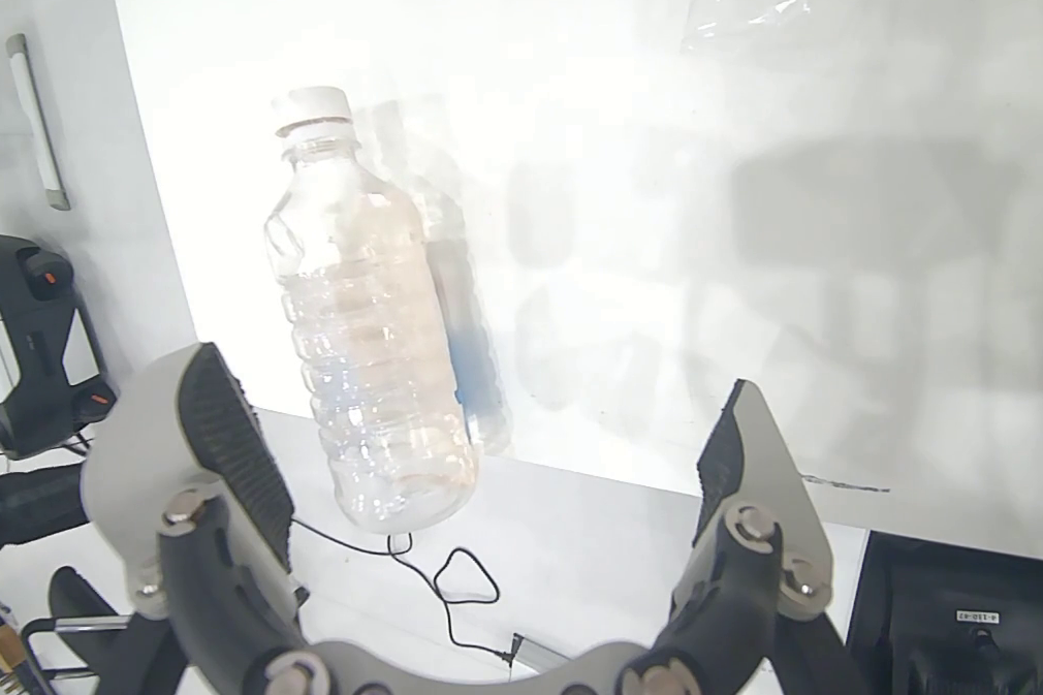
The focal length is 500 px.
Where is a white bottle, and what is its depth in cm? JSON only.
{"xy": [350, 266], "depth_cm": 19.0}
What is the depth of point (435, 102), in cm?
20.3
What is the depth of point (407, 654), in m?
1.41
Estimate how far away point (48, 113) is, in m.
1.33
